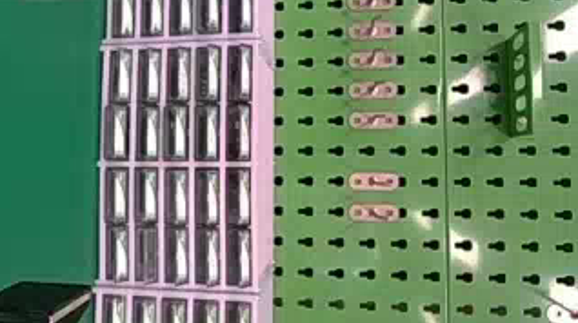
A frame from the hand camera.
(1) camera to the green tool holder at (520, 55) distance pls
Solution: 58.2 cm
